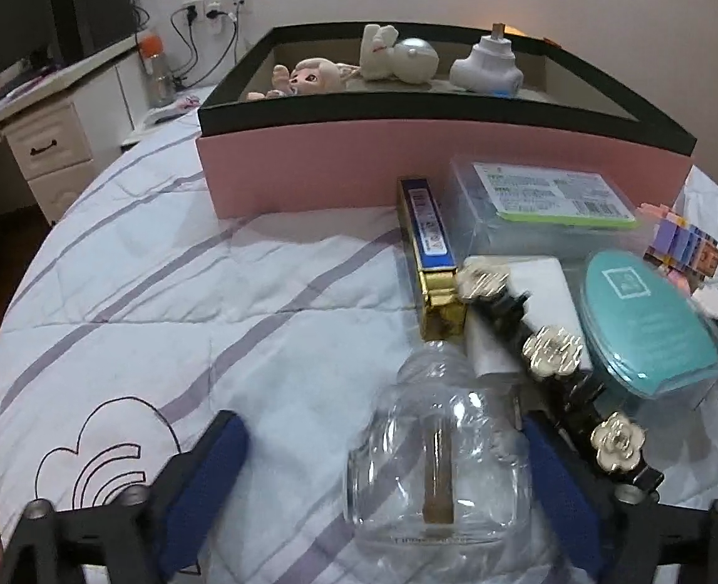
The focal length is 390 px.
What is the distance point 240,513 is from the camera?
0.091m

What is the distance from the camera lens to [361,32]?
30.7 centimetres

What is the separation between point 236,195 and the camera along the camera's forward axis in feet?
0.577

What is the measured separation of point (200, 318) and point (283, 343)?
36 millimetres

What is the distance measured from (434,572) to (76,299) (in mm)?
179

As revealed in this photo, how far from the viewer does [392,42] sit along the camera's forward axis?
0.284m

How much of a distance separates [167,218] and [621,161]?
0.245 m

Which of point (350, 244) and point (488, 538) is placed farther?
point (350, 244)

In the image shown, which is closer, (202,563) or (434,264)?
(202,563)

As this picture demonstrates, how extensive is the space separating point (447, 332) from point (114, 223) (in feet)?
0.601

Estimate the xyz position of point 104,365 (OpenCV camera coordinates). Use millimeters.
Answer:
(-98, 27, 122)

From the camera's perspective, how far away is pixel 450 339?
130 millimetres

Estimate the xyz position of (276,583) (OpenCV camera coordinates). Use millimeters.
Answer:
(-23, 75, 78)

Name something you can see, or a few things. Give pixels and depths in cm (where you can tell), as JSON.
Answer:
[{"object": "monitor", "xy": [11, 35]}, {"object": "doll", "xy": [303, 76], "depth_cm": 21.7}, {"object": "clear glass bottle", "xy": [437, 480]}, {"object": "clear plastic case", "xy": [544, 203]}, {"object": "teal oval case", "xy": [650, 330], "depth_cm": 9.9}]

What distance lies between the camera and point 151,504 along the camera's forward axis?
0.211 feet

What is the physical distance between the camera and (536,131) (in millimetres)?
157

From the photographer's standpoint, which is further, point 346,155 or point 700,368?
point 346,155

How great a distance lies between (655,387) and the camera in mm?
85
